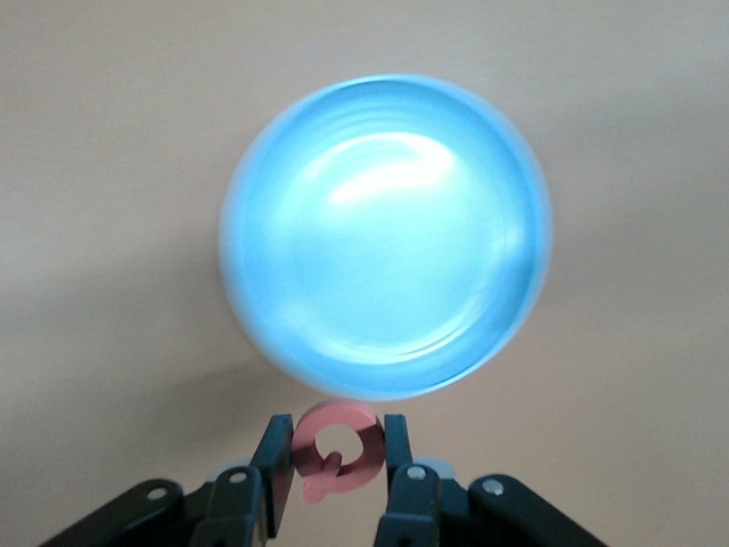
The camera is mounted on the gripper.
Work out how far the point at 211,484 is from the camera's viewpoint.
1: 0.227 metres
2: 0.120 metres
3: 0.432 metres
2
If I drew a straight line from the point at 509,522 to the point at 211,484, how long would it be?
1: 0.039 metres
2: 0.078 metres
2
is the point at 664,317 behind the point at 434,171 depth-wise
1: Yes
2: No
1
Tell me: the point at 509,522 or the point at 579,227, which is nearer the camera?
1: the point at 509,522
2: the point at 579,227
1
How far back from the lens is the point at 568,178?
1: 0.544 metres
2: 0.302 metres
2
is the camera less than 0.2 metres away from the point at 629,380
1: No
2: Yes
1
